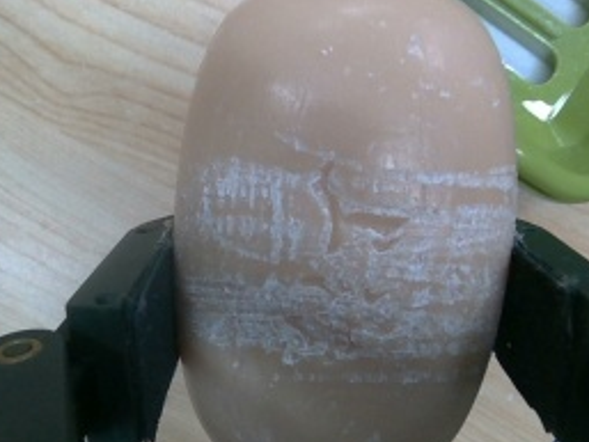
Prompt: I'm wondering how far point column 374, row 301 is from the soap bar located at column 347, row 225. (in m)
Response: 0.012 metres

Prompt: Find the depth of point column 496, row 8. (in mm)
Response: 137 millimetres

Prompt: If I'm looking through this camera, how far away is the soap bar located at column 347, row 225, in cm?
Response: 7.0 centimetres

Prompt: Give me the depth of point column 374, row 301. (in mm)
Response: 72 millimetres

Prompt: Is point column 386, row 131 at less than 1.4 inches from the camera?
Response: No

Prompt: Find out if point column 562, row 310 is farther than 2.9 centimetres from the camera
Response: Yes

